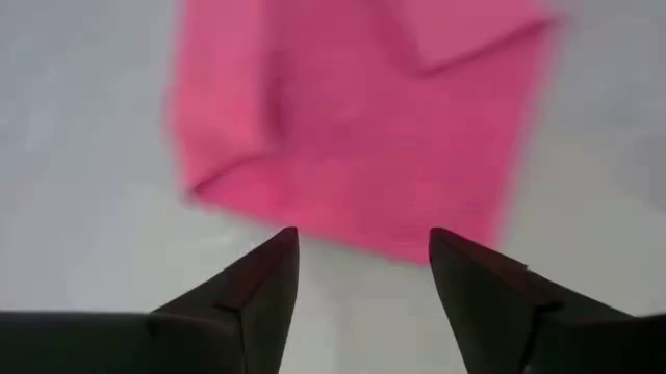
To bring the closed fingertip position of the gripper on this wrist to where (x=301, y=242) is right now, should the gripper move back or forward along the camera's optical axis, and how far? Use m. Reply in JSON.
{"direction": "forward", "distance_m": 0.122}

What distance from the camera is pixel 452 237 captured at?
0.097m

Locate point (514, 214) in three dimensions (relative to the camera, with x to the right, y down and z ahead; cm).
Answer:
(12.4, 1.7, 23.2)

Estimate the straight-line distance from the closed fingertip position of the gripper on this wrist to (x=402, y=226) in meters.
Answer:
0.127

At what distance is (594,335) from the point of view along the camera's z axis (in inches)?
1.90

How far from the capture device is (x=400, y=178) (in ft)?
0.766

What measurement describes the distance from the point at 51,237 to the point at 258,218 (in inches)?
5.65

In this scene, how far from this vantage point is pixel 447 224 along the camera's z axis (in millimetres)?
232

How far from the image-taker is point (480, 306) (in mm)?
80

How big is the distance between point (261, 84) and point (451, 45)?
137 millimetres

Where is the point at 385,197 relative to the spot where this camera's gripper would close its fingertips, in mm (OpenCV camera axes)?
(24, -14, 123)

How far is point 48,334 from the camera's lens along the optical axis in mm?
36

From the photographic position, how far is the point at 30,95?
0.235 m

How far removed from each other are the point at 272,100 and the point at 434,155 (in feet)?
0.392

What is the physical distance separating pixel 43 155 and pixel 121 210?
6.8cm

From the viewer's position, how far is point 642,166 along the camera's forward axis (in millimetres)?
234

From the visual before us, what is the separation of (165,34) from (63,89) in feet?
0.267

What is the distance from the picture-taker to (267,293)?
0.241 ft

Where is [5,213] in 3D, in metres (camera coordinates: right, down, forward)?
(-0.228, 0.016, 0.230)

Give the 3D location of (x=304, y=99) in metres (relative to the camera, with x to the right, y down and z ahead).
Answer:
(-0.022, -0.064, 0.236)

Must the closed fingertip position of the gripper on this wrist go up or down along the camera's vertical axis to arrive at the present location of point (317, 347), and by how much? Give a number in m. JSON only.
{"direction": "down", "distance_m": 0.088}

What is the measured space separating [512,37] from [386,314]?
0.214 metres
